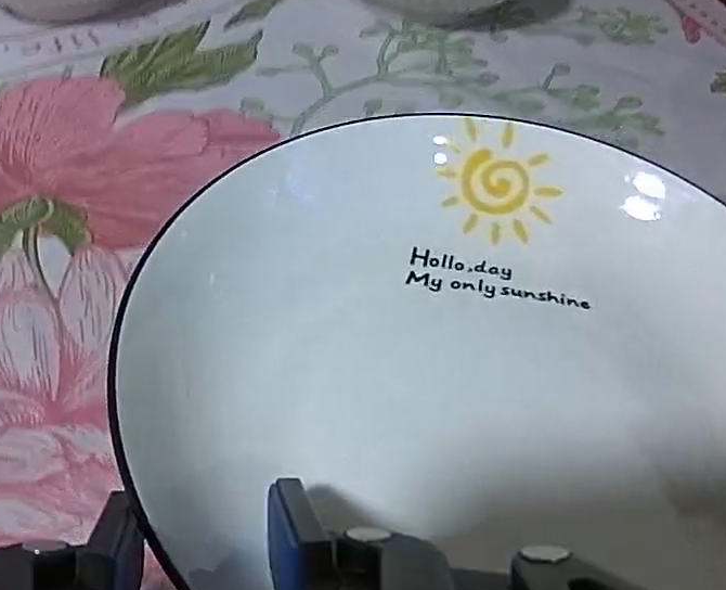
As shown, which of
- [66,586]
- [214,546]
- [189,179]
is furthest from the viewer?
[189,179]

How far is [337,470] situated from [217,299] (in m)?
0.049

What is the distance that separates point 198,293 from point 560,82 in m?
0.237

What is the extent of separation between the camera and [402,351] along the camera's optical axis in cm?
21.0

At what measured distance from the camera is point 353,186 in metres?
0.227

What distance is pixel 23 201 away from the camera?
0.850ft

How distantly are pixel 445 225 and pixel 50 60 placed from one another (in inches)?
7.62

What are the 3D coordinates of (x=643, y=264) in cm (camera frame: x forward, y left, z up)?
(23.5, -8.6, 1.0)

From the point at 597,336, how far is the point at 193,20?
233 millimetres

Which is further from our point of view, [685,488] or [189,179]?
[189,179]

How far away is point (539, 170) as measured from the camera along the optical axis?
0.802 feet

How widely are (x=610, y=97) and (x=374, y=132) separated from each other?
176 millimetres

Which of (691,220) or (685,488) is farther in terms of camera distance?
(691,220)

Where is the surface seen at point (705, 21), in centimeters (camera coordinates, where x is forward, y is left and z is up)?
(45.0, -21.8, 16.6)

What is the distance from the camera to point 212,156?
0.940 ft

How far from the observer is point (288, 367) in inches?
7.68

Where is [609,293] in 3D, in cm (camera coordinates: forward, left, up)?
(23.3, -7.4, 0.1)

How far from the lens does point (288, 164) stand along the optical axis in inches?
8.61

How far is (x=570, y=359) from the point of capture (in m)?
0.219

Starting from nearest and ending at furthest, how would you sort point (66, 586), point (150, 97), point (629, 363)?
point (66, 586)
point (629, 363)
point (150, 97)

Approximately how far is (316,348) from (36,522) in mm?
84

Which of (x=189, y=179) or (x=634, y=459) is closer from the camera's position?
(x=634, y=459)

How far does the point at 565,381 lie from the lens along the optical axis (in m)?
0.214
